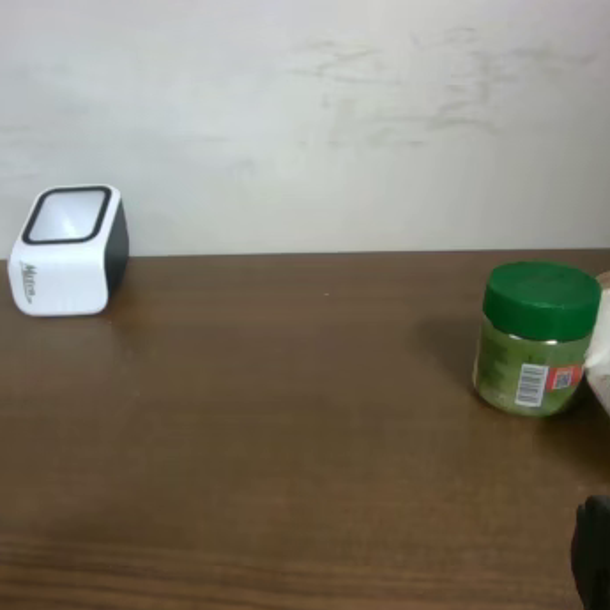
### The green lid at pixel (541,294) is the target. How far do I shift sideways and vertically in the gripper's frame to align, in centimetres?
Aligning the claw with the green lid at pixel (541,294) in the gripper's frame takes 15.4 cm right and 5.6 cm down.

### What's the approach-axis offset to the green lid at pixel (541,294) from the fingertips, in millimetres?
The forward offset of the green lid at pixel (541,294) from the gripper's fingertips along the gripper's pointing direction is 239 mm.

